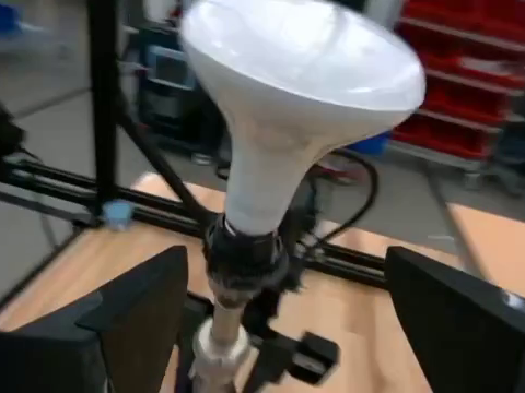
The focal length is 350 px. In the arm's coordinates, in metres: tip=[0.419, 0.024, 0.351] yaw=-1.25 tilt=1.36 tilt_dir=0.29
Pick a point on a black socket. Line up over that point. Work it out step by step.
Black socket: at (244, 257)
Spot straight below the gripper: below the image
Offset right in the image ≈ -0.007 m
Offset up in the image ≈ 0.060 m
Image right, in the arm's axes = (cos(yaw), sin(yaw)) = (cos(-1.25), sin(-1.25)) = (0.315, -0.949)
Image up, in the arm's axes = (-sin(yaw), cos(yaw)) = (0.949, 0.315)
Move = offset right × image right + offset up × image up = -0.007 × (0.315, -0.949) + 0.060 × (0.949, 0.315) = (0.055, 0.026) m
New position = tip + move = (0.419, 0.024) + (0.055, 0.026) = (0.474, 0.050) m
Distance to move = √(0.055² + 0.026²) = 0.061 m
Already lined up (within 0.02 m)? 0.061 ≥ 0.02, so no
